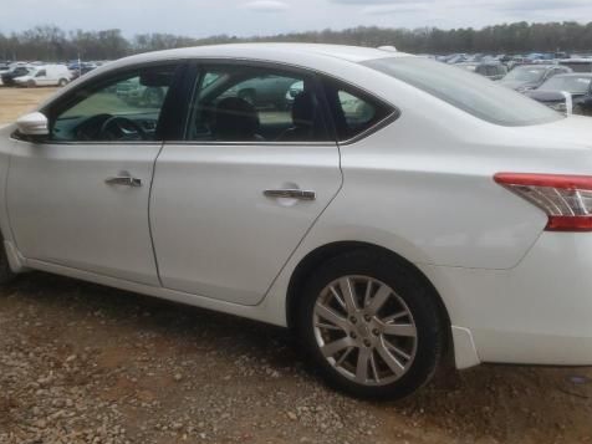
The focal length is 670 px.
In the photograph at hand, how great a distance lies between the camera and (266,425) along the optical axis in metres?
2.96

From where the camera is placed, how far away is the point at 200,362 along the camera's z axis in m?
3.54

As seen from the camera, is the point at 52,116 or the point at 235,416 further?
the point at 52,116

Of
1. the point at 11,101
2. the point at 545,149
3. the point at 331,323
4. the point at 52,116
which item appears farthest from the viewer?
the point at 11,101

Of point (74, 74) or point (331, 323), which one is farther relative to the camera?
point (74, 74)

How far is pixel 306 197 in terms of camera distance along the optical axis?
9.87ft

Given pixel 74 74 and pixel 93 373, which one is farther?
pixel 74 74

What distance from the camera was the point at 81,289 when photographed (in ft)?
15.1

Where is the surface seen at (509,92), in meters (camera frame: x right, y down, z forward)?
(1.17, -0.71, 3.67)

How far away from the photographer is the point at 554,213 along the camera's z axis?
2530 millimetres

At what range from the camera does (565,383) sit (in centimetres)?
336

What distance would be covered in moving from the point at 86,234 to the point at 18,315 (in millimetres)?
795

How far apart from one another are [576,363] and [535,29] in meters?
73.3

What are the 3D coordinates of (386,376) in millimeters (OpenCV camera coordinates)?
(414, 709, 3059)

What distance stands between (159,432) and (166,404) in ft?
0.74

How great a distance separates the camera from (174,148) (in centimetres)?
346

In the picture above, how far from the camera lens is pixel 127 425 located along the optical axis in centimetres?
295

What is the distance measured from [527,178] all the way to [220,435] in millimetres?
1669

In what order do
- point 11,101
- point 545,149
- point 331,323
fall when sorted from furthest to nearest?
point 11,101 → point 331,323 → point 545,149

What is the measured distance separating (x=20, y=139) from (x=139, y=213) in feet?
3.75

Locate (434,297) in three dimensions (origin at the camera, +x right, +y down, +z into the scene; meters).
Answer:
(0.59, 0.32, 2.84)

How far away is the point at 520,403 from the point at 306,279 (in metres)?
1.18

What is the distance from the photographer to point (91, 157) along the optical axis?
3.75 meters
